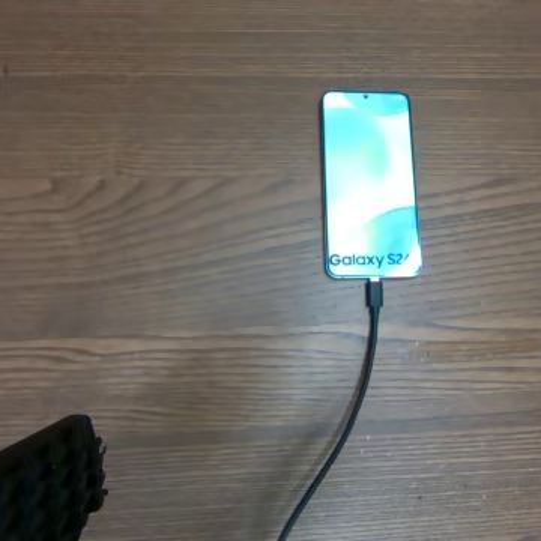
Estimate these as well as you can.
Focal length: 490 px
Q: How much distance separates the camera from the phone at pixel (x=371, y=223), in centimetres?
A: 38.8 cm
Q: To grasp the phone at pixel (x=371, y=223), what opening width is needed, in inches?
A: 2.9 in
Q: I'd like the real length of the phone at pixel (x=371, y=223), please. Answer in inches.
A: 6.2 in
